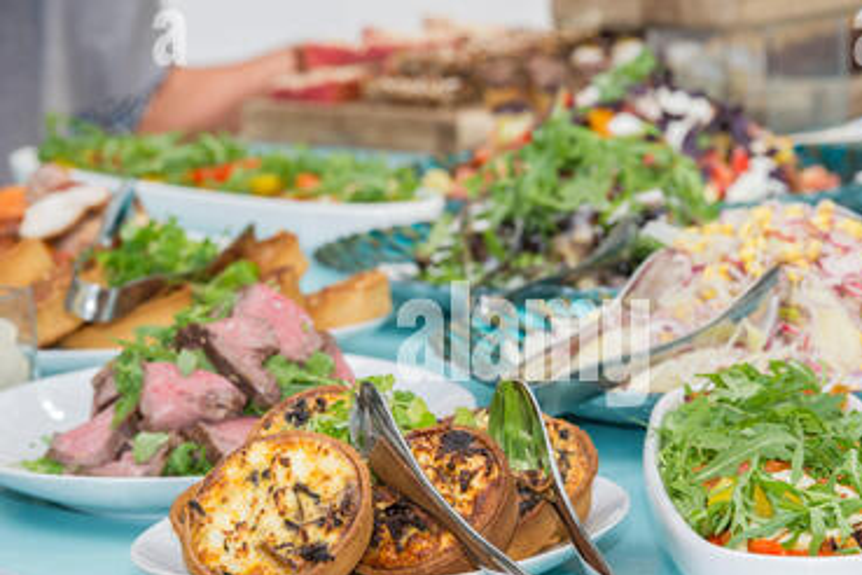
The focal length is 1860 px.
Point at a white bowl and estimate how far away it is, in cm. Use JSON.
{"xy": [253, 209], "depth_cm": 178.6}
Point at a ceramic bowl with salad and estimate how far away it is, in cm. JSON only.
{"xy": [239, 181], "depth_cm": 189.7}
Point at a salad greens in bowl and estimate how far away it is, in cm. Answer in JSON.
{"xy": [783, 506], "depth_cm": 104.3}
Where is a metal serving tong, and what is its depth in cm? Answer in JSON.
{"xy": [498, 562], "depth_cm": 102.0}
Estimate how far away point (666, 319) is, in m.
1.37
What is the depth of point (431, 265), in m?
1.61
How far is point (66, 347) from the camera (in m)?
1.44
